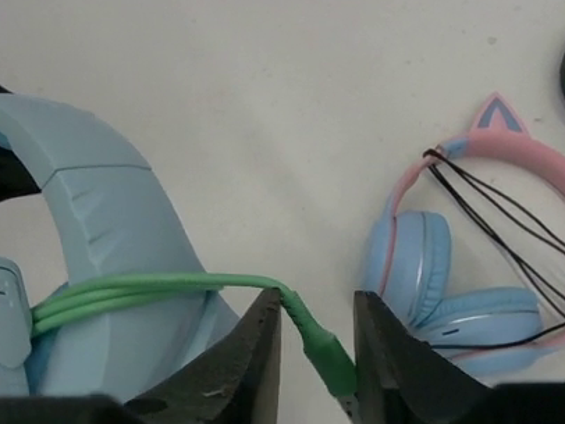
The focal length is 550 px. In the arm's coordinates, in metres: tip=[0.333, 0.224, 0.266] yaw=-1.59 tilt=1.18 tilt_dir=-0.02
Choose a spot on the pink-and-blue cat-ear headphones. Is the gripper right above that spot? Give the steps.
Pink-and-blue cat-ear headphones: at (409, 242)
Spot straight below the gripper: (321, 364)
Error right in the image ≈ 0.060 m
Error up in the image ≈ 0.074 m
Image right, in the arm's axes = (cos(yaw), sin(yaw)) = (cos(-1.59), sin(-1.59)) = (-0.019, -1.000)
Image up, in the arm's axes = (-sin(yaw), cos(yaw)) = (1.000, -0.019)
Move = error right × image right + error up × image up = 0.060 × (-0.019, -1.000) + 0.074 × (1.000, -0.019) = (0.073, -0.061) m
New position = tip + move = (0.333, 0.224) + (0.073, -0.061) = (0.406, 0.163) m
Length of the move = √(0.073² + (-0.061)²) = 0.095 m
Lined up (within 0.02 m)? 0.095 ≥ 0.02, so no
